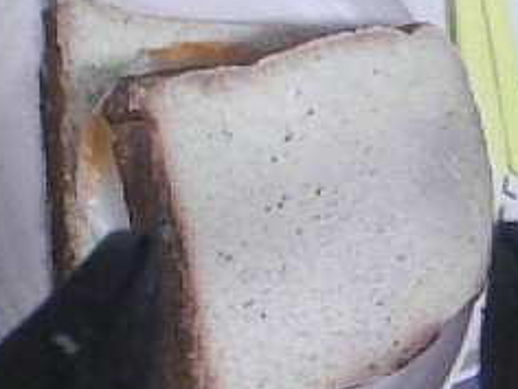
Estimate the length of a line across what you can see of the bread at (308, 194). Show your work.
Physical size ≈ 10.2 cm
Endpoints: (279, 51), (347, 385)
Apparent size = sqrt((347 - 279)^2 + (385 - 51)^2) = 341 px
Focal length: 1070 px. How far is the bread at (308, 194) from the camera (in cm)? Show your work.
Depth = focal length * physical size / apparent size = 1070 * 10.2 / 341 = 32.0 cm
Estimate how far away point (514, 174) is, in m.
0.448
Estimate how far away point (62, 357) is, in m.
0.088
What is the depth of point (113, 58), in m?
0.322
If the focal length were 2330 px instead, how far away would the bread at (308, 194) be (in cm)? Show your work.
Depth = focal length * physical size / apparent size = 2330 * 10.2 / 341 = 69.7 cm
